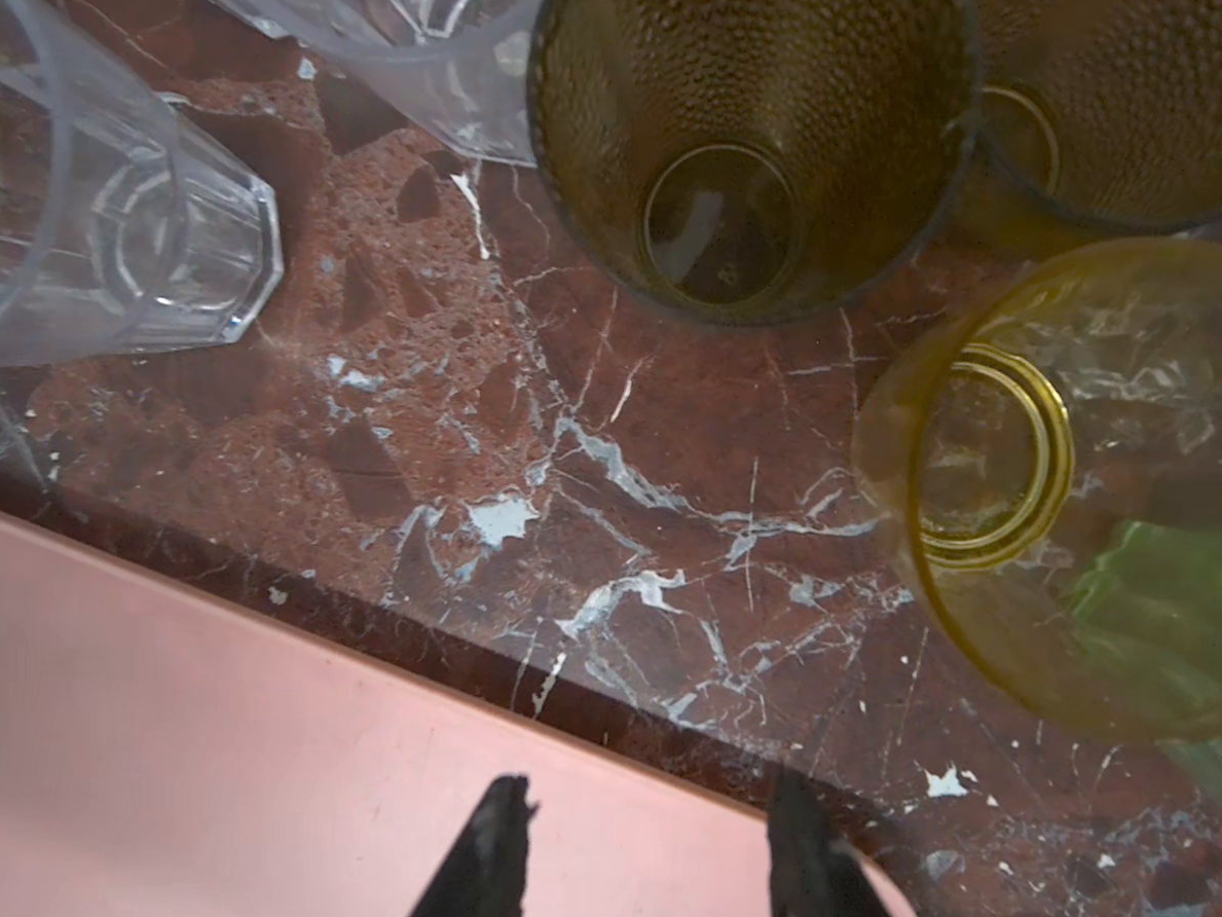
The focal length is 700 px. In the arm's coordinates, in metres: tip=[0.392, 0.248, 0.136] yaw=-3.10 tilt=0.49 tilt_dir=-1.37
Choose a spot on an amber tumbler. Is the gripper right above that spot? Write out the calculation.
Amber tumbler: pixel (750, 63)
Spot straight below the gripper: (664, 592)
Offset right in the image: about 0.025 m
Offset up in the image: about 0.134 m
Image right, in the arm's axes = (cos(yaw), sin(yaw)) = (cos(-3.10), sin(-3.10)) = (-0.999, -0.042)
Image up, in the arm's axes = (-sin(yaw), cos(yaw)) = (0.042, -0.999)
Move = offset right * image right + offset up * image up = 0.025 * (-0.999, -0.042) + 0.134 * (0.042, -0.999) = (-0.019, -0.135) m
New position = tip + move = (0.392, 0.248) + (-0.019, -0.135) = (0.373, 0.113) m
Distance to move = sqrt((-0.019)^2 + (-0.135)^2) = 0.136 m
Lined up (within 0.02 m)? 0.136 >= 0.02, so no
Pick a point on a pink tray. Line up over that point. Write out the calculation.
Pink tray: pixel (72, 796)
Spot straight below the gripper: (664, 592)
Offset right in the image: about -0.196 m
Offset up in the image: about -0.065 m
Image right, in the arm's axes = (cos(yaw), sin(yaw)) = (cos(-3.10), sin(-3.10)) = (-0.999, -0.042)
Image up, in the arm's axes = (-sin(yaw), cos(yaw)) = (0.042, -0.999)
Move = offset right * image right + offset up * image up = -0.196 * (-0.999, -0.042) + (-0.065) * (0.042, -0.999) = (0.193, 0.073) m
New position = tip + move = (0.392, 0.248) + (0.193, 0.073) = (0.585, 0.321) m
Distance to move = sqrt(0.193^2 + 0.073^2) = 0.206 m
Lined up before moving (within 0.02 m)? 0.206 >= 0.02, so no
